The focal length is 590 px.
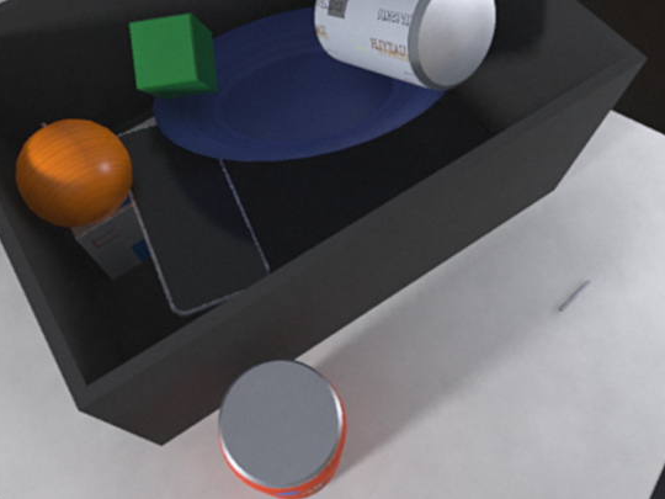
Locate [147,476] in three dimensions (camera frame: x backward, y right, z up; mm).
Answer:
(-440, -140, -171)

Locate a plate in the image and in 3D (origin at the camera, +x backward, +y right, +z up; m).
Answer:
(287, 97), at (-0.463, -0.036, 0.120)

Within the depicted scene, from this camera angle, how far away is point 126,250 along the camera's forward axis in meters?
0.476

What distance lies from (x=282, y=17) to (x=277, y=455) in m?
0.388

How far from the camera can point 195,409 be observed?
42.1 cm

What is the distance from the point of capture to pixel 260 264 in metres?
0.418

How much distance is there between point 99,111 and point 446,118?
1.084ft

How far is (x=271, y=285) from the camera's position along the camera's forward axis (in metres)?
0.322

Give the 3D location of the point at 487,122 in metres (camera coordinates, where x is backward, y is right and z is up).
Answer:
(-0.558, 0.144, 0.119)

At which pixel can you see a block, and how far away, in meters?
[174,57], 0.398 meters

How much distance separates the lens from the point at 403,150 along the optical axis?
1.826 feet

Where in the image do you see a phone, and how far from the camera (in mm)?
[191,222], 421 mm

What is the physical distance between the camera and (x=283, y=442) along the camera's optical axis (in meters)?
0.322

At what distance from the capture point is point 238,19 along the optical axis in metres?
0.551

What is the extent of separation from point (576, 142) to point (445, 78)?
0.135 metres

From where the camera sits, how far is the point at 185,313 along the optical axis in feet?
1.301

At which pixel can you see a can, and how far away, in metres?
(407,20), 0.354 metres
